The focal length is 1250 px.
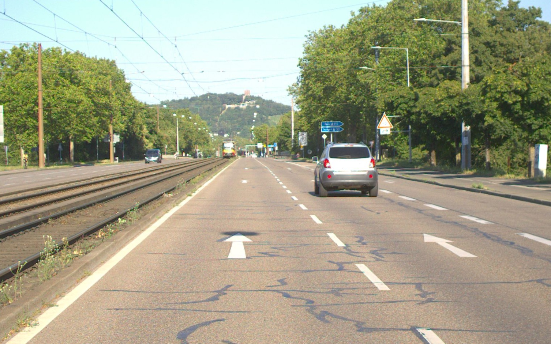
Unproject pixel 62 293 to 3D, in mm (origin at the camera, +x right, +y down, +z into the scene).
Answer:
(-2127, 1202, 12511)

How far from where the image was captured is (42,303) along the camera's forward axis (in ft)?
37.0

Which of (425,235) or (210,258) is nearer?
(210,258)

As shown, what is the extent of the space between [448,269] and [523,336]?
5459mm

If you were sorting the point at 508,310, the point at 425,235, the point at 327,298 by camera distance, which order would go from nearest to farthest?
the point at 508,310
the point at 327,298
the point at 425,235

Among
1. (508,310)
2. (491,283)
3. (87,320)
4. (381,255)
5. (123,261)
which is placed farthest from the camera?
(381,255)

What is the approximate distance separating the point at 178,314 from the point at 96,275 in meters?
3.54

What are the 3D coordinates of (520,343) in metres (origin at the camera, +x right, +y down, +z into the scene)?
(1.91, 1.32, 9.77)

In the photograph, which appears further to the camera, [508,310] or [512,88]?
[512,88]

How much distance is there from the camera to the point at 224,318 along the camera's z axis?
434 inches

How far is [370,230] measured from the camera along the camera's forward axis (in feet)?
73.5

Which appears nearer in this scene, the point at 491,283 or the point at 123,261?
the point at 491,283

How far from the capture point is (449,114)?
234 ft

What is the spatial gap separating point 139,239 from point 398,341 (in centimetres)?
1044

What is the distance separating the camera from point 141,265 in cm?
1579

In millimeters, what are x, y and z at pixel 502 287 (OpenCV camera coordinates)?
(2454, 1243, 13599)

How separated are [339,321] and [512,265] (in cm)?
559

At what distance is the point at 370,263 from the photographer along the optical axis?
53.3 feet

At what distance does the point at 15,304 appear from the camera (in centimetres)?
1229

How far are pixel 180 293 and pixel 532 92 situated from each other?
40204 millimetres

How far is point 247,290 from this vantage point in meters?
13.2

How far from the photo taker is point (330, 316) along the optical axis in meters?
11.1

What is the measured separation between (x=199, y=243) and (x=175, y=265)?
11.0ft
